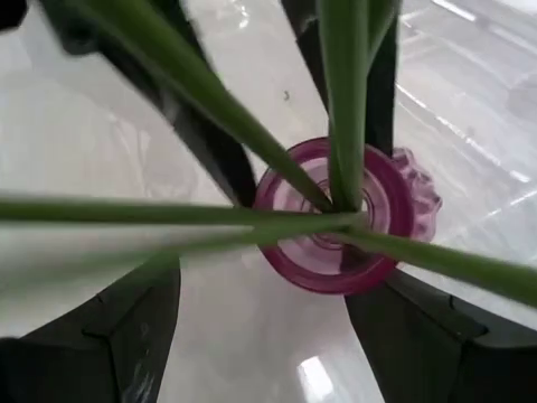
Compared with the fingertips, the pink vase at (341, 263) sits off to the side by 1.9 cm to the right.
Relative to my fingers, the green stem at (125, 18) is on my left.
